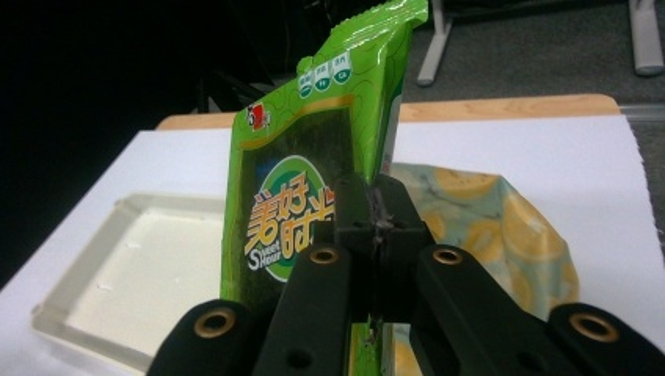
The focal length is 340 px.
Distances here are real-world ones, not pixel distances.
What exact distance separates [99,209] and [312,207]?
59.0cm

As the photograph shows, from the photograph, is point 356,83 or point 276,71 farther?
point 276,71

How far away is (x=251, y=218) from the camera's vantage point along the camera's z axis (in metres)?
0.17

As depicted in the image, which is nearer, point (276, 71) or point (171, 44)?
point (171, 44)

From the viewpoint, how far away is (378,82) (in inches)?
4.29

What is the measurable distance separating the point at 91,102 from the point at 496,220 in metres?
1.35

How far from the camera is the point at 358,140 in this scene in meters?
0.12

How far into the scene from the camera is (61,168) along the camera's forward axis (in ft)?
3.51

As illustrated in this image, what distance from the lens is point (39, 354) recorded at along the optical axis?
0.42m

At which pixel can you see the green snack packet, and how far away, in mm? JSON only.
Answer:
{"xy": [314, 195], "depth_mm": 134}

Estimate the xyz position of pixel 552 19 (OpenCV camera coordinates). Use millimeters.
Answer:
(946, -721, 1448)

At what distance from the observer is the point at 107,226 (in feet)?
1.60

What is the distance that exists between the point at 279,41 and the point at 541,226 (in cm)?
156.7

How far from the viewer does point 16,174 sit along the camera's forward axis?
3.163 feet

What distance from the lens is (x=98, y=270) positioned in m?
0.47

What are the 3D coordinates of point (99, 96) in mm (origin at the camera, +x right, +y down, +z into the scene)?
(-813, -320, 1184)
